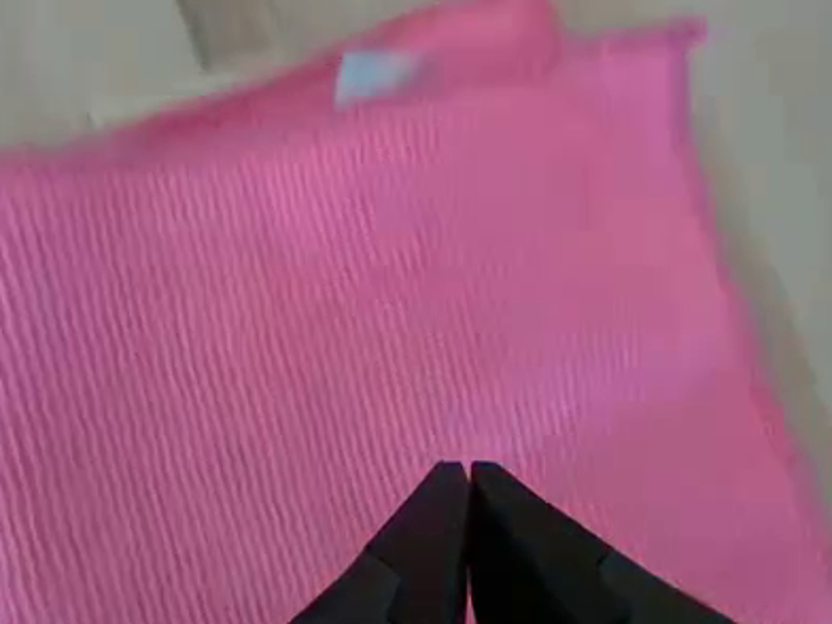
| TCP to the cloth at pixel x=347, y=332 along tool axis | 0.051 meters. |
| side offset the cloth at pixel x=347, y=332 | Left: 0.022 meters. |
